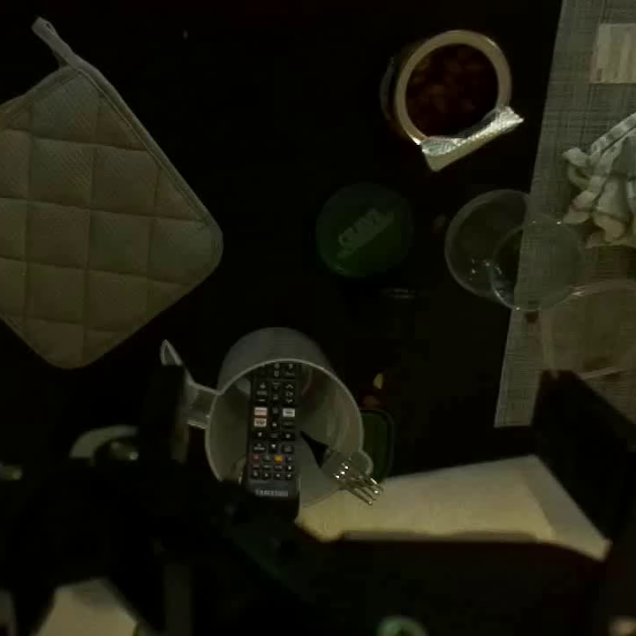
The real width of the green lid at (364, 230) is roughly 8.8 cm.
